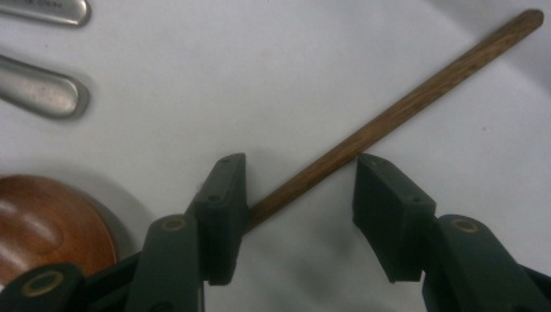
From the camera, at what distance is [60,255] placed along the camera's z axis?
0.095 meters

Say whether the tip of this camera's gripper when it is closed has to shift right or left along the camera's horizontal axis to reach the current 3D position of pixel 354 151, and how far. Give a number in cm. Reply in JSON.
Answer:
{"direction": "right", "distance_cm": 2.1}

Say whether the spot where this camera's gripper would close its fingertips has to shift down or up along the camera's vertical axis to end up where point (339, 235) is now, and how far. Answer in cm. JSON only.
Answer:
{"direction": "down", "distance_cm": 2.4}

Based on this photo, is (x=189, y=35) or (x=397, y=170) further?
(x=189, y=35)

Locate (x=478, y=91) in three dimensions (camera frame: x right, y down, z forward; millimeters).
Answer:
(77, -24, 106)

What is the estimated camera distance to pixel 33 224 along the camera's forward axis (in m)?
0.095

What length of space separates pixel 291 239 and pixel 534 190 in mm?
94

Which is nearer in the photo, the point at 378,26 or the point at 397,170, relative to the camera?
the point at 397,170

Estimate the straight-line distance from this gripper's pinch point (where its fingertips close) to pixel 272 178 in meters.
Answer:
0.011

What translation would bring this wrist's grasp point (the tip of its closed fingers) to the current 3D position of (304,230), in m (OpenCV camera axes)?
(0.003, 0.022, -0.003)

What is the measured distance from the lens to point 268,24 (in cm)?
10.8

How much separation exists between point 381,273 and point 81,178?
0.124 m

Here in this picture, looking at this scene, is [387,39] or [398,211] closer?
[398,211]

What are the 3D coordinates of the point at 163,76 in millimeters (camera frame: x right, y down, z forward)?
(-44, -31, 110)

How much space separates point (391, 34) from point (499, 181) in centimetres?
6.9

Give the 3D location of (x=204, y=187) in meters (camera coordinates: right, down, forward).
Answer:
(-0.019, 0.008, 0.075)

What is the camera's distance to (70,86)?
10.7 centimetres

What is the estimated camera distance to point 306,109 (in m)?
0.109

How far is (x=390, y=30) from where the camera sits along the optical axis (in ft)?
0.350

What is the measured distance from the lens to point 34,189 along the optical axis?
0.322 ft

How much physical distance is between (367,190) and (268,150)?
41mm

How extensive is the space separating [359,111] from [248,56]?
0.047 m

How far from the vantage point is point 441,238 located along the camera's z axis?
0.062 meters

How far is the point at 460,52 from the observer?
0.348 feet
